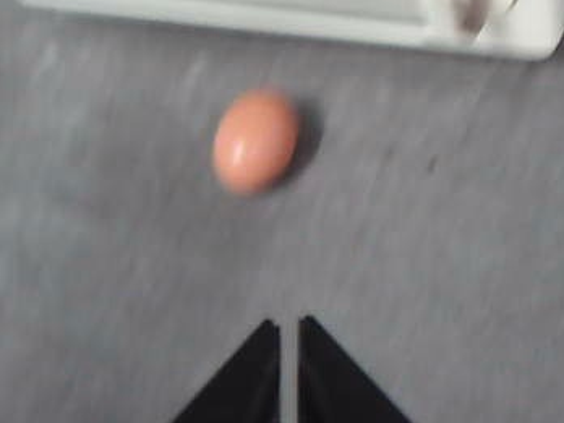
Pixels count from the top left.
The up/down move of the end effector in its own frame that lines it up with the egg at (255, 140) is 5.2 cm down.
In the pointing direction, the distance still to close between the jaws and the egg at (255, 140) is 25.2 cm.
